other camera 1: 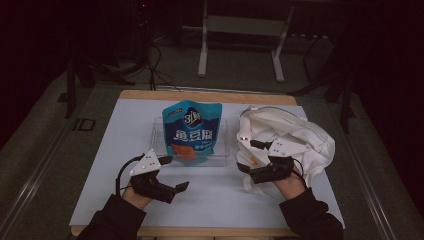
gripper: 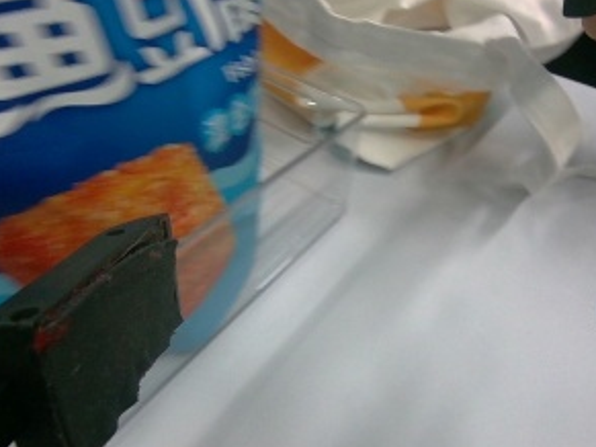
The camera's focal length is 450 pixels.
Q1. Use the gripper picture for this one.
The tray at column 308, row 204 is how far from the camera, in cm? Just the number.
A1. 26.9

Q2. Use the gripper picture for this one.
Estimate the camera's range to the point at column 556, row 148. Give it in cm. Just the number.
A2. 23.6

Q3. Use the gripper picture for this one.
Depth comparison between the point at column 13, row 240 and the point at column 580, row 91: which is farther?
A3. point at column 580, row 91

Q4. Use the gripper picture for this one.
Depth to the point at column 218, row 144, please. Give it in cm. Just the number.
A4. 18.2

